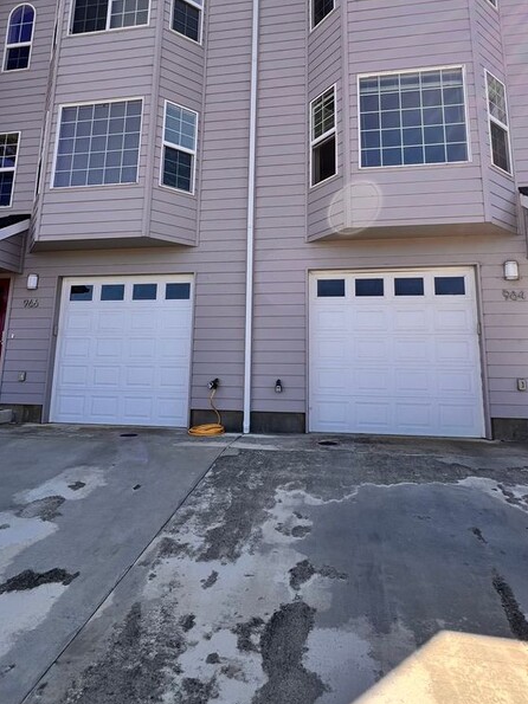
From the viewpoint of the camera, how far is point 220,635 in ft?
7.80

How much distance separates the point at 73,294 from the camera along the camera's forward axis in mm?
7801

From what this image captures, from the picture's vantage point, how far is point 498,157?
20.6 feet

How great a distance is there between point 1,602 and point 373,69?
741cm

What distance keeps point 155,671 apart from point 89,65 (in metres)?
8.36

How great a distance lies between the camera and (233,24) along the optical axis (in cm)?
735

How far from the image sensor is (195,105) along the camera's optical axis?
728 cm

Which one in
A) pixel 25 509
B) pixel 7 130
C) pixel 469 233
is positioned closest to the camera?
pixel 25 509

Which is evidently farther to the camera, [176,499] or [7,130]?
[7,130]

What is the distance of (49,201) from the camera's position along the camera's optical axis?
7.01m

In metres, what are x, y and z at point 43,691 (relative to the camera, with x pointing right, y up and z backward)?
(-0.94, -1.42, -2.07)

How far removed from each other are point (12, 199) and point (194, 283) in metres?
4.06

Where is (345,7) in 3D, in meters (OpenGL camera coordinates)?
(1.28, 5.41, -6.30)

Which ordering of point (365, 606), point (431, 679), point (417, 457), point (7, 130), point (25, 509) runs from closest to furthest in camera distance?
1. point (431, 679)
2. point (365, 606)
3. point (25, 509)
4. point (417, 457)
5. point (7, 130)

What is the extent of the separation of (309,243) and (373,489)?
411cm

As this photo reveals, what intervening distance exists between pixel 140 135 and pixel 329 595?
685cm

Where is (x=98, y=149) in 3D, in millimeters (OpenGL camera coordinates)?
(-2743, 3391, -7009)

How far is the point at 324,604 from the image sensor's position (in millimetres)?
2603

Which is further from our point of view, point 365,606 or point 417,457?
point 417,457

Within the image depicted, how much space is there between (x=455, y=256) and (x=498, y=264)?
0.62 m

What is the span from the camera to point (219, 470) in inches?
186

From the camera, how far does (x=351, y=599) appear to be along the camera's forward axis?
104 inches
